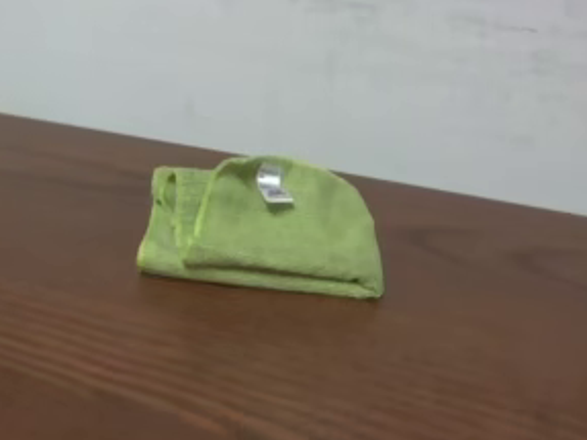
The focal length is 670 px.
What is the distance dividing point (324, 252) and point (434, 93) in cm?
24.2

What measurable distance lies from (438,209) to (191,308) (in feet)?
0.852

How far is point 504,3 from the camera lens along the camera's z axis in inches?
23.00

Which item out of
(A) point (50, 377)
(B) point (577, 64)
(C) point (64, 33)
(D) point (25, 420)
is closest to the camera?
(D) point (25, 420)

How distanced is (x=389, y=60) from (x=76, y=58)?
1.080 feet

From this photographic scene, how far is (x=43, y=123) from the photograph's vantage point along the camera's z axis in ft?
2.281

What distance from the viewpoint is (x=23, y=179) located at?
575mm

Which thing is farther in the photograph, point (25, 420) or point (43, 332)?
point (43, 332)

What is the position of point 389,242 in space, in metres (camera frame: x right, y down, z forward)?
(0.074, 0.018, 0.528)

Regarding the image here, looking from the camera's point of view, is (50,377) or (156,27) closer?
(50,377)

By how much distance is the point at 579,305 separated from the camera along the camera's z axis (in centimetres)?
47.3

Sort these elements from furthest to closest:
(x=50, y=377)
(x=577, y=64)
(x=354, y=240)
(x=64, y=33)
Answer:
(x=64, y=33) > (x=577, y=64) > (x=354, y=240) > (x=50, y=377)

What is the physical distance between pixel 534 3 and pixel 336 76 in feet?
0.590

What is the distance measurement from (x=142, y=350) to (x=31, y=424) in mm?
79

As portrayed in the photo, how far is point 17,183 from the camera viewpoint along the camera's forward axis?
1.854 feet

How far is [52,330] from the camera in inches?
15.44

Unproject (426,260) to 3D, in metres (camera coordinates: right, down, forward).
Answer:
(0.100, 0.032, 0.510)

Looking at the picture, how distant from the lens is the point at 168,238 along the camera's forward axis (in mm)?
455

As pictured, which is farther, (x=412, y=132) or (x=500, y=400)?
(x=412, y=132)

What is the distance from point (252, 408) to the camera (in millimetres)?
352

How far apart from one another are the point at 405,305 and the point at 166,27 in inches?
15.17

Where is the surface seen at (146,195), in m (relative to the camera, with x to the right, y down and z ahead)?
(-0.127, -0.021, 0.566)

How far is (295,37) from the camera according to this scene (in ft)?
2.091
